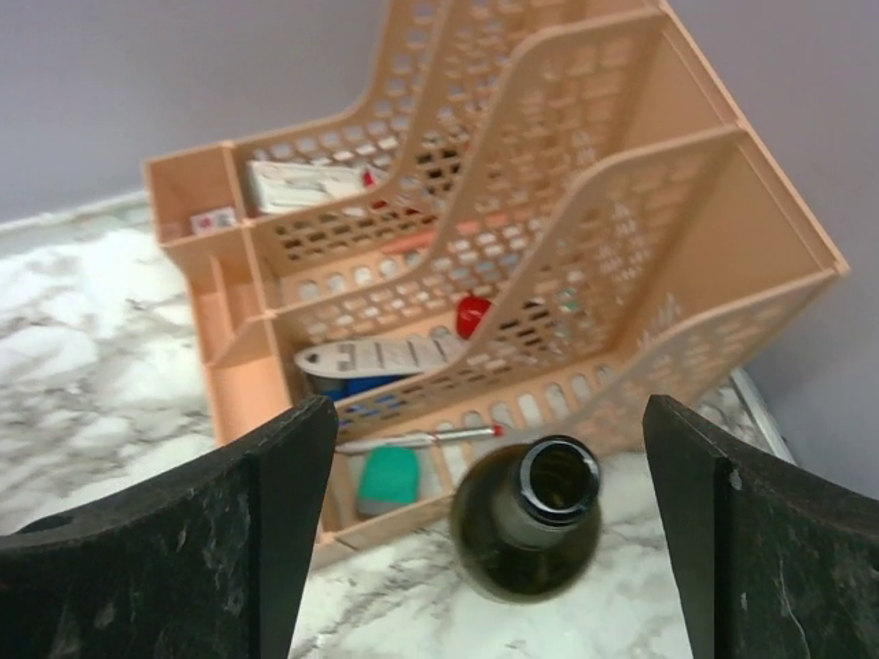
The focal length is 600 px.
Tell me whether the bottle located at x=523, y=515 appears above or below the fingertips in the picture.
below
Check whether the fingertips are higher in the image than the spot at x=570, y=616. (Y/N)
Y
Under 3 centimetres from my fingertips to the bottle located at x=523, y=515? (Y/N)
N
